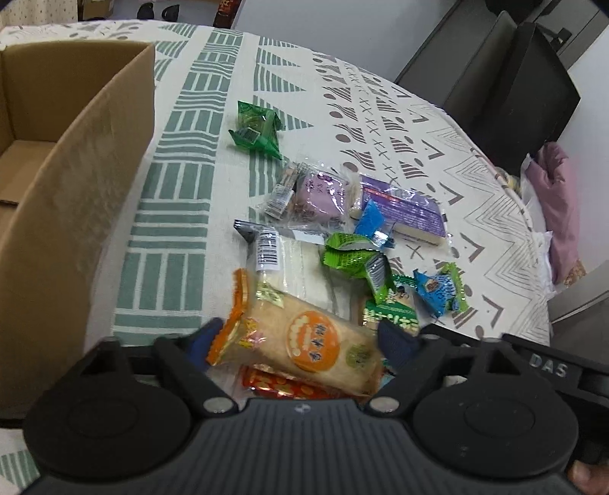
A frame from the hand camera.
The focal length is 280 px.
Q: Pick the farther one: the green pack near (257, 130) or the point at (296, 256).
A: green pack near (257, 130)
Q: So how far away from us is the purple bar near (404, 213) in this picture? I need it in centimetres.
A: 25.5
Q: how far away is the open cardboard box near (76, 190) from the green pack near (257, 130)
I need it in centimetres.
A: 17.0
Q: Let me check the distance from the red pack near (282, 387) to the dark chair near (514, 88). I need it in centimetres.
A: 69.8
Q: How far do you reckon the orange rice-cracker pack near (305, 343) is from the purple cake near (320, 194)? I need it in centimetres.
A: 12.2
